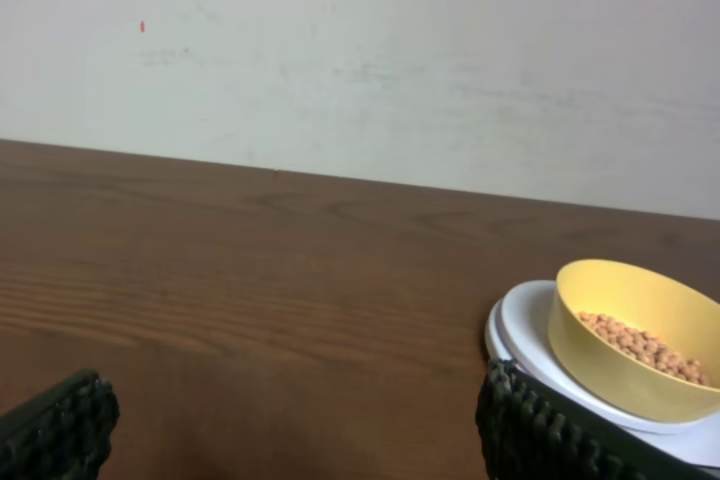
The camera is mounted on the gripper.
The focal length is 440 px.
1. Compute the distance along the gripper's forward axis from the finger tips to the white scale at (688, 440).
11.4 centimeters
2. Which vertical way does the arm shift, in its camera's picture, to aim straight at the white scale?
Down
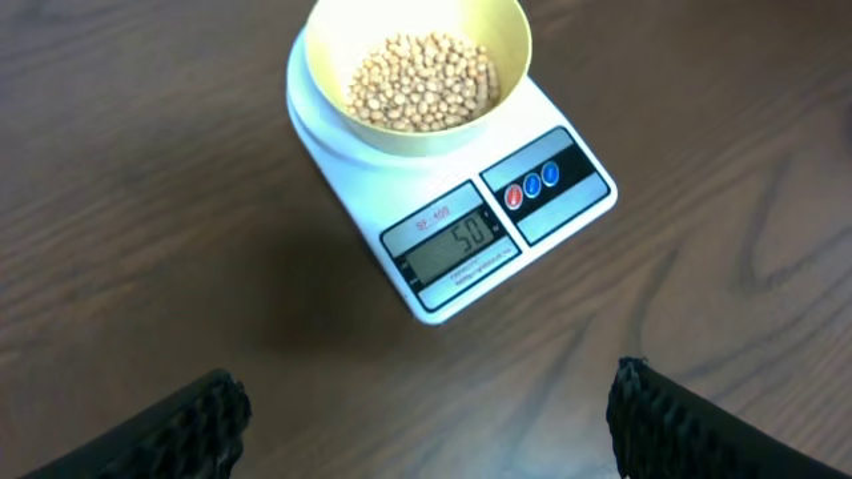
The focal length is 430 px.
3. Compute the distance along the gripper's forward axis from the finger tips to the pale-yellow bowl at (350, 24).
21.6 centimeters
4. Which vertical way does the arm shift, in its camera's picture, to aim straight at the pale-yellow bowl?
Up
